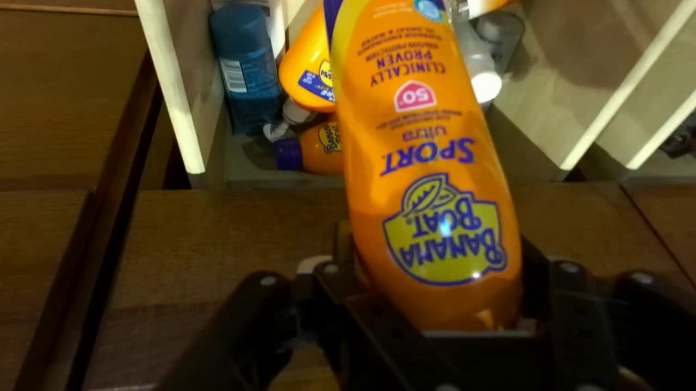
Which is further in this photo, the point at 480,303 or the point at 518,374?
the point at 480,303

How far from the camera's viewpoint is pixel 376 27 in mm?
158

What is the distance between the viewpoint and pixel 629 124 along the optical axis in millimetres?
330

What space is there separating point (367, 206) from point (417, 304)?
0.122 feet

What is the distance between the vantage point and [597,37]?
0.285 metres

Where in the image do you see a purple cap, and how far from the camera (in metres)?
[289, 154], 0.388 metres

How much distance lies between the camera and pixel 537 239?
0.266 m

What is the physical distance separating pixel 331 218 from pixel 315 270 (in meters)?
0.131

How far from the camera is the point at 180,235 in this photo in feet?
0.775

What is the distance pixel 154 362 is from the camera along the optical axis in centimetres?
19.0

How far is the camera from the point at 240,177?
0.409 metres

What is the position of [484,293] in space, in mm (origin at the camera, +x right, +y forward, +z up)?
(41, 123, -30)

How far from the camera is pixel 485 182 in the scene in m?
0.134

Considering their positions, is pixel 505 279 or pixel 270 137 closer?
pixel 505 279

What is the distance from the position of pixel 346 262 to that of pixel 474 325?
0.144 feet

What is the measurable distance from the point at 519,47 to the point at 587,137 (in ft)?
0.405

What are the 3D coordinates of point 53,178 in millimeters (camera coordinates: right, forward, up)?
(-188, 253, 12)

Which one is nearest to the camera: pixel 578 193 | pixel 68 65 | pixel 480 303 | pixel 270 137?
pixel 480 303

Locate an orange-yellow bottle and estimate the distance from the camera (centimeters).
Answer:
[305,68], 35.1 centimeters

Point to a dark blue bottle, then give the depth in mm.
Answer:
(248, 64), 340 mm
